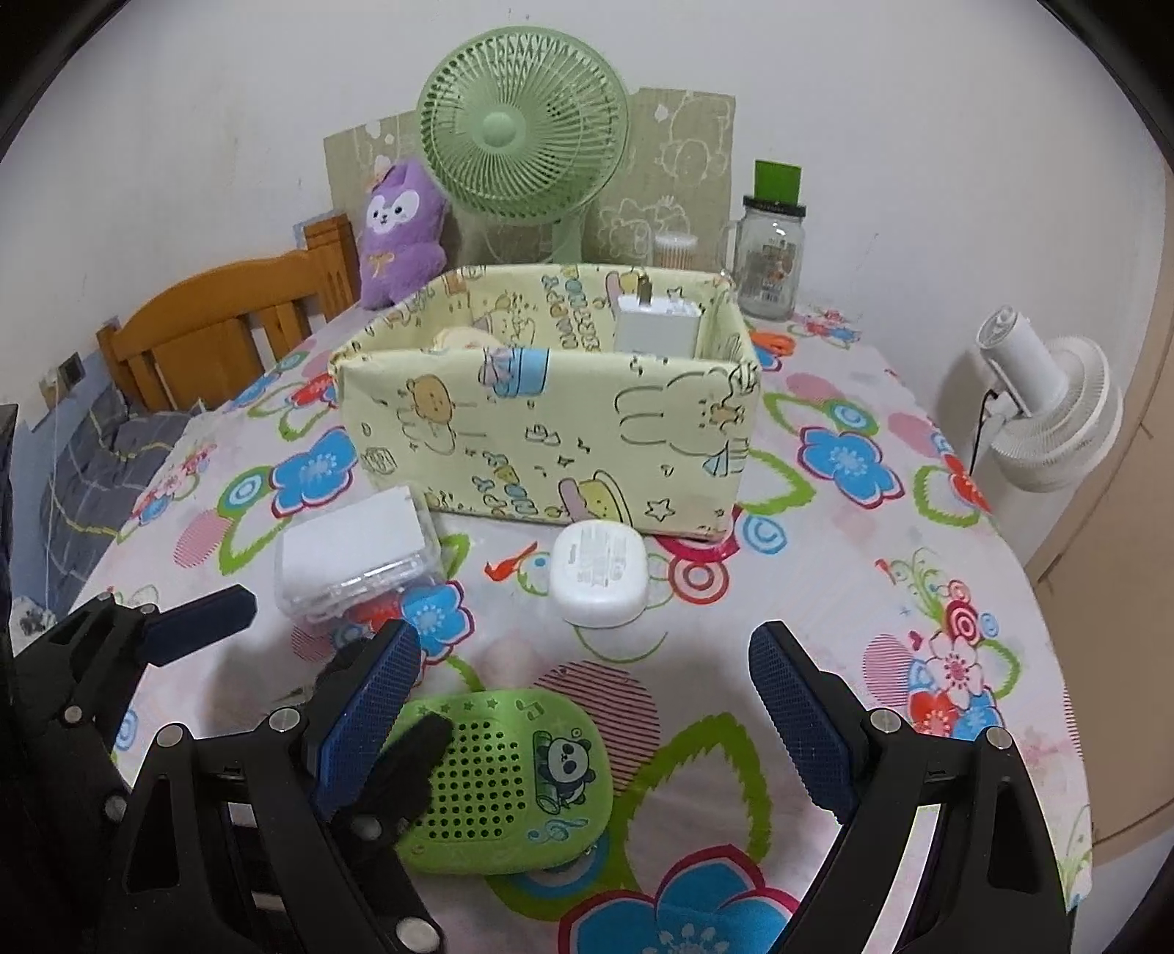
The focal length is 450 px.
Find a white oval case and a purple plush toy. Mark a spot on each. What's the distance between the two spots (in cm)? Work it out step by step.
White oval case: at (600, 573), depth: about 19.0 cm
Purple plush toy: at (400, 235), depth: about 47.2 cm
Offset in the image plane: about 44.4 cm
Depth offset = 47.2 - 19.0 = 28.2 cm
Distance = sqrt(offset in the image plane^2 + depth offset^2) = sqrt(44.4^2 + 28.2^2) = 52.6 cm
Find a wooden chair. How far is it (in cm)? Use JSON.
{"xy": [221, 323], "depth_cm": 62.7}
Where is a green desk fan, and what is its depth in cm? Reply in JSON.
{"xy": [523, 125], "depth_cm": 28.6}
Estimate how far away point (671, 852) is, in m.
0.121
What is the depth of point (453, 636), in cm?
19.1
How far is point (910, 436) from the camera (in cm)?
29.3
